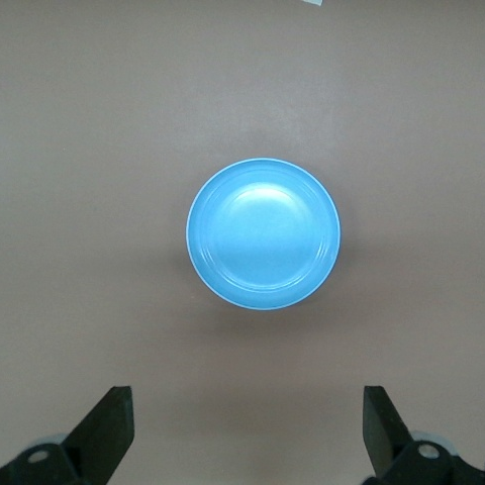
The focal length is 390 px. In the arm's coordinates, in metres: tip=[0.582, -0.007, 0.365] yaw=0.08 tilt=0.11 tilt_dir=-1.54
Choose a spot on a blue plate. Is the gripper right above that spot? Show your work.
Blue plate: pixel (263, 231)
Going straight down, the gripper lands at: (267, 239)
Gap right in the picture: about -0.006 m
Gap up in the picture: about 0.011 m
Picture right, in the arm's axes = (cos(yaw), sin(yaw)) = (cos(0.08), sin(0.08)) = (0.997, 0.080)
Picture up, in the arm's axes = (-sin(yaw), cos(yaw)) = (-0.080, 0.997)
Move = gap right * picture right + gap up * picture up = -0.006 * (0.997, 0.080) + 0.011 * (-0.080, 0.997) = (-0.007, 0.010) m
New position = tip + move = (0.582, -0.007) + (-0.007, 0.010) = (0.575, 0.003) m
Length of the move = sqrt((-0.007)^2 + 0.010^2) = 0.012 m
Lined up (within 0.02 m)? 0.012 < 0.02, so yes
